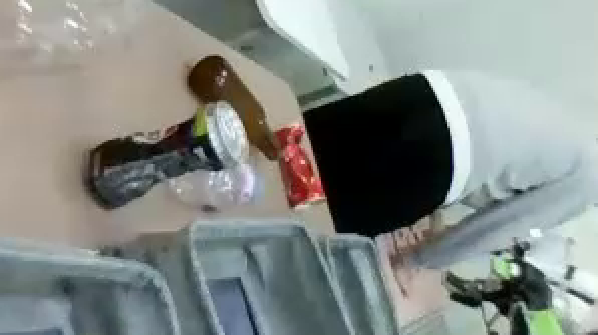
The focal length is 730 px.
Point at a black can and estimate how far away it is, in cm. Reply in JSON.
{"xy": [123, 169], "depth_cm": 59.1}
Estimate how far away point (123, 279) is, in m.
0.489
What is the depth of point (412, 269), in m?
2.268
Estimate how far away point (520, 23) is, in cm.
346.8
